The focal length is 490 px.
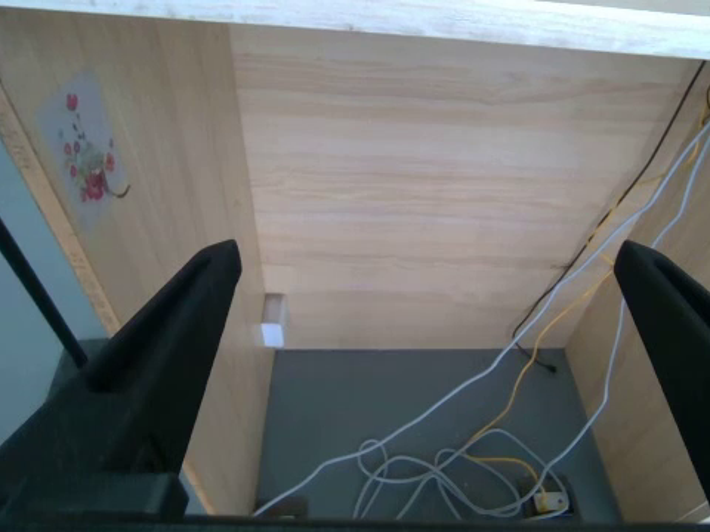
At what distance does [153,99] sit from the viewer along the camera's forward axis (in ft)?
1.40

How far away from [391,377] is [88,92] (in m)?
0.91

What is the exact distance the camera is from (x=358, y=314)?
42.92 inches

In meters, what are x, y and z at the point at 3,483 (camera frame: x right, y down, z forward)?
(-0.046, 0.029, 0.068)

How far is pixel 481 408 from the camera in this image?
1.08 m

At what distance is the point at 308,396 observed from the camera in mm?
1088

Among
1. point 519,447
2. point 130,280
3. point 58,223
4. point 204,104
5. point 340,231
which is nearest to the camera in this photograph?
point 58,223

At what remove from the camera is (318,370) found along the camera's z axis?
1.13 m

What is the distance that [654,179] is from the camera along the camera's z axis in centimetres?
82.6

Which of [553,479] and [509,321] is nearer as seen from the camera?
[553,479]

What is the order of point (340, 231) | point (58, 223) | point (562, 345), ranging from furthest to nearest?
point (562, 345) → point (340, 231) → point (58, 223)

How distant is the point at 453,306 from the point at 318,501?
1.613 ft

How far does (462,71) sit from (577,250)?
475 mm

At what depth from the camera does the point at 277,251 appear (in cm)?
94.8

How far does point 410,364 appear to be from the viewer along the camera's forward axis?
1.14 meters

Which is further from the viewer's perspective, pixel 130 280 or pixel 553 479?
pixel 553 479

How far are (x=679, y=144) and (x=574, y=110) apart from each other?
19.8cm

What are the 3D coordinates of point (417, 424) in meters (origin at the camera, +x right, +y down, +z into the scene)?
(0.140, 0.352, 1.055)

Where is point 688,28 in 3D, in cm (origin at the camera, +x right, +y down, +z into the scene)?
(14.9, -10.6, 20.7)

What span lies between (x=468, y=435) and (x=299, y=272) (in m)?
0.51

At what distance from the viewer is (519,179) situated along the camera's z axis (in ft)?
2.77

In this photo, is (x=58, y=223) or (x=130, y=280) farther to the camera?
(x=130, y=280)

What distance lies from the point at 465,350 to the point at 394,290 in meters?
0.27
